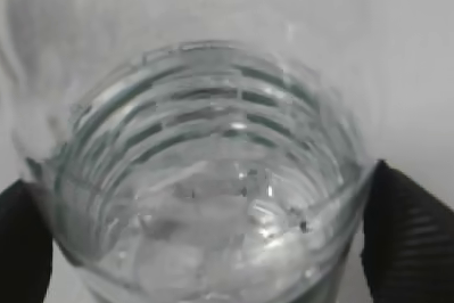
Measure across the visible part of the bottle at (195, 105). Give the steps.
Real size ≈ 14.8 cm
Edge pixels: (6, 105), (373, 105)
Size in pixels = 373 - 6 = 367 px
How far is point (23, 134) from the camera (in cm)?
21.8
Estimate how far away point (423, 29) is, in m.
0.25
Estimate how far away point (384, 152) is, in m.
0.20
